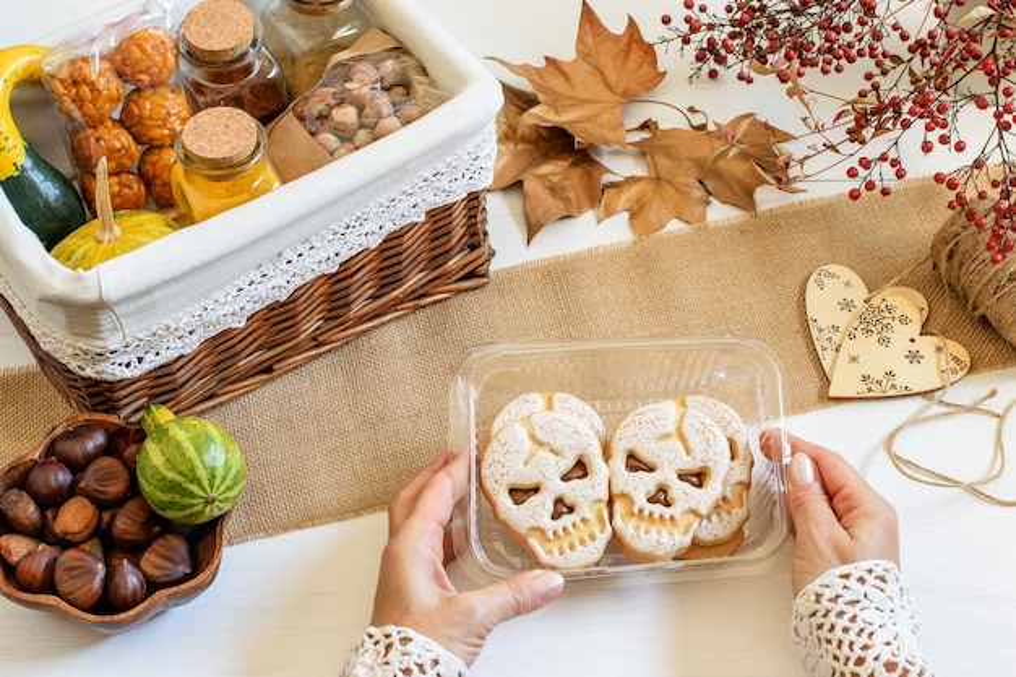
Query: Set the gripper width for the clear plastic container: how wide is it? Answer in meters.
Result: 0.205
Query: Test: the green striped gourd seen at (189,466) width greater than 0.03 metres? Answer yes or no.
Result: Yes
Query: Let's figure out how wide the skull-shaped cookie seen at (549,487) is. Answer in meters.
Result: 0.070
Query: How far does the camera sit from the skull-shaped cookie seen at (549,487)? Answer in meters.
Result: 0.982
